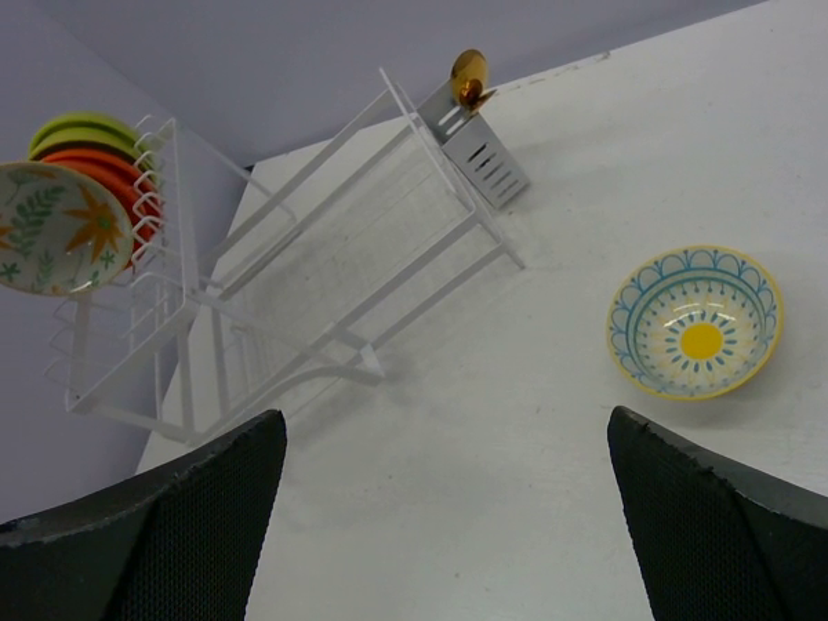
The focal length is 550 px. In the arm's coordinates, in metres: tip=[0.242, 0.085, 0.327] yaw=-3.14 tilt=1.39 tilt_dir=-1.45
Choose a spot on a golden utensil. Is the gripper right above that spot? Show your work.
Golden utensil: pixel (469, 76)
Where the gripper would land: (692, 538)
Offset right in the image: about -0.069 m
Offset up in the image: about 0.344 m
Image right, in the arm's axes = (cos(yaw), sin(yaw)) = (cos(-3.14), sin(-3.14)) = (-1.000, -0.002)
Image up, in the arm's axes = (-sin(yaw), cos(yaw)) = (0.002, -1.000)
Move = offset right * image right + offset up * image up = -0.069 * (-1.000, -0.002) + 0.344 * (0.002, -1.000) = (0.070, -0.344) m
Goal = tip + move = (0.242, 0.085) + (0.070, -0.344) = (0.312, -0.259) m
Distance to move = sqrt(0.070^2 + (-0.344)^2) = 0.351 m
Lined up (within 0.02 m)? 0.351 >= 0.02, so no
